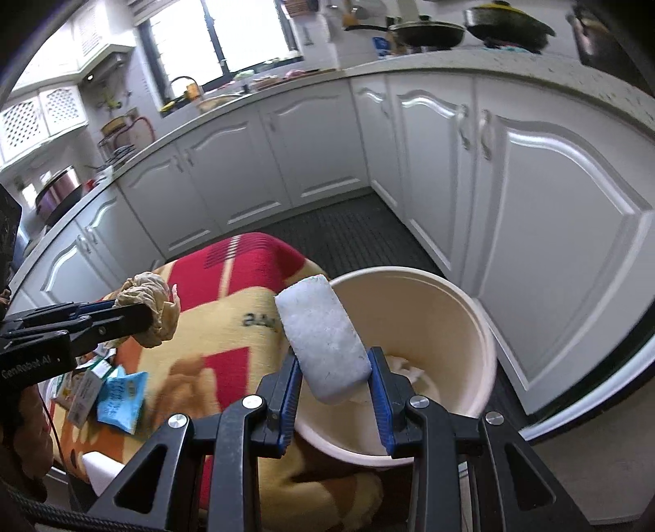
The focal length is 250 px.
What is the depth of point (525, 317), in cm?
43.0
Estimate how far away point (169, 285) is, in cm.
35.4
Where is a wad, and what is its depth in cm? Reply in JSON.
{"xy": [154, 305], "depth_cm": 13.5}
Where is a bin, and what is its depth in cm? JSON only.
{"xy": [483, 327], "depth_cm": 25.9}
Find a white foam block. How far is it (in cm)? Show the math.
Pixel: (321, 336)
Edges: (295, 284), (351, 396)
Apparent span = sqrt((351 - 295)**2 + (396 - 284)**2) = 125 px
Physical span ~ 6.0 cm
Distance from the camera = focal length * physical span / apparent span = 250 * 6.0 / 125 = 12.0 cm
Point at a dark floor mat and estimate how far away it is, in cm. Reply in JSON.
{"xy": [352, 233], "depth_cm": 119.5}
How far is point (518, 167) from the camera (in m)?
0.32
